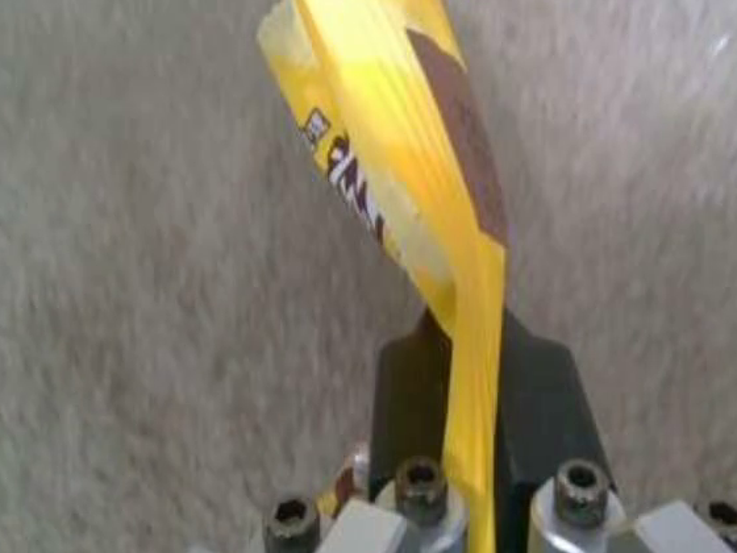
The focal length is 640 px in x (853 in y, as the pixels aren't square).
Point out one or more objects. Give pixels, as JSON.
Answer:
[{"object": "yellow snack wrapper", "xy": [392, 108]}]

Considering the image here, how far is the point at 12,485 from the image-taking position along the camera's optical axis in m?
0.162

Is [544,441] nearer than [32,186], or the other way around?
[544,441]

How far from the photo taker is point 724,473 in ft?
0.467

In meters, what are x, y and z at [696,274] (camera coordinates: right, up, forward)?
(0.078, 0.000, 0.147)

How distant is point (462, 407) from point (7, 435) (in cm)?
12.1

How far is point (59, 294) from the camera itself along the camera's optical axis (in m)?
0.165

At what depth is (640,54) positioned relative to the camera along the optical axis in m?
0.154

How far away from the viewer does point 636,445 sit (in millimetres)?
146

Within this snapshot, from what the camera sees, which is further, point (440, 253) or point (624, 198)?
point (624, 198)

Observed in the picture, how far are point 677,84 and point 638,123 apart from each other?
1.2 cm

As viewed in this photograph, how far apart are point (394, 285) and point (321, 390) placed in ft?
0.084

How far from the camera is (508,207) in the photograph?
0.155 m

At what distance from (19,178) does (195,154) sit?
0.153ft

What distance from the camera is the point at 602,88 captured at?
154 mm

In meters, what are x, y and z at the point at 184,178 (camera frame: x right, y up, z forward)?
(-0.046, 0.018, 0.164)

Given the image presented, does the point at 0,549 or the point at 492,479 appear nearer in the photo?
the point at 492,479

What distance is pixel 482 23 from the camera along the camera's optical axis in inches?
6.27
